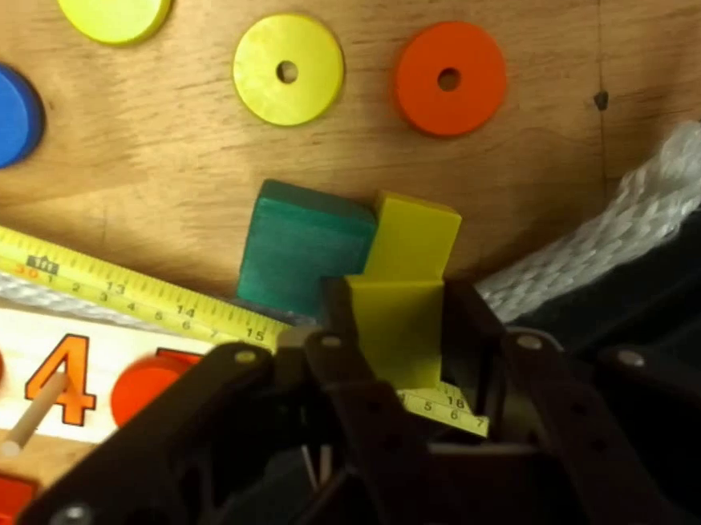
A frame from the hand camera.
### I'm curious how wide the orange disc near (450, 70) is. [cm] Reply in plain English.
It measures about 3.6 centimetres.

